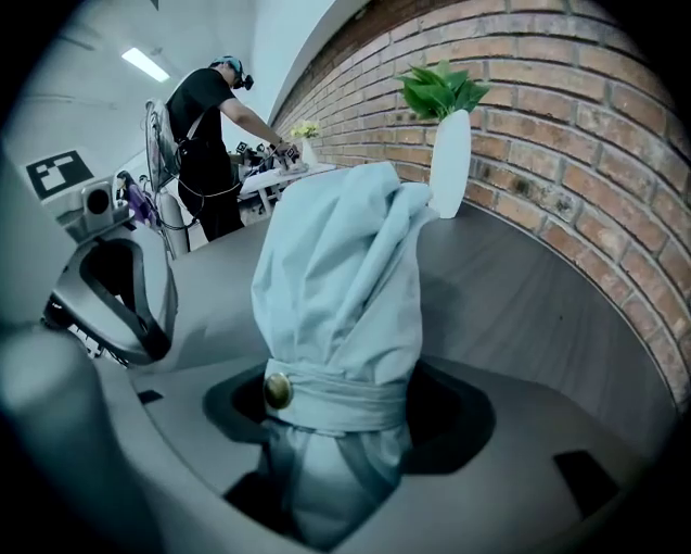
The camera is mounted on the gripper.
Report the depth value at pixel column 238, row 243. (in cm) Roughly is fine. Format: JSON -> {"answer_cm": 36}
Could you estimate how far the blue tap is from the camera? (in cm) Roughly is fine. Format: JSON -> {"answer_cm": null}
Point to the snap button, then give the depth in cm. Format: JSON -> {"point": [277, 390], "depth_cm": 6}
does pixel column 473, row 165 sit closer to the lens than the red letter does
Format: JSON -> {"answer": null}
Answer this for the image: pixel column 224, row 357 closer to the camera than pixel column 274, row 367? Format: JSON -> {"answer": false}
